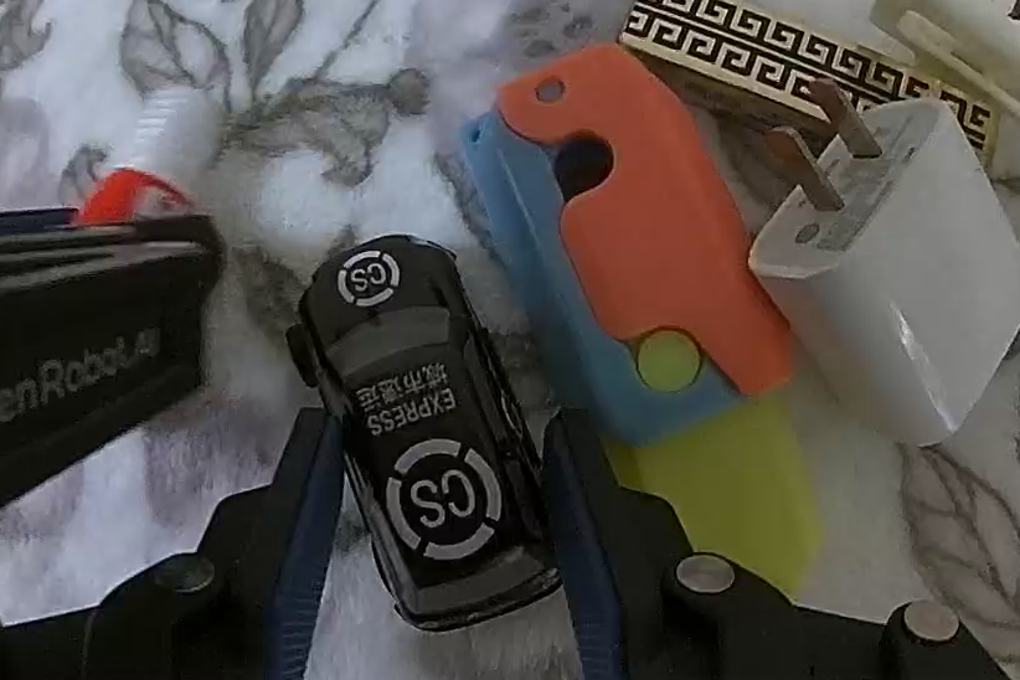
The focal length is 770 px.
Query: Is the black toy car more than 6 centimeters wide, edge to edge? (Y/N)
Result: N
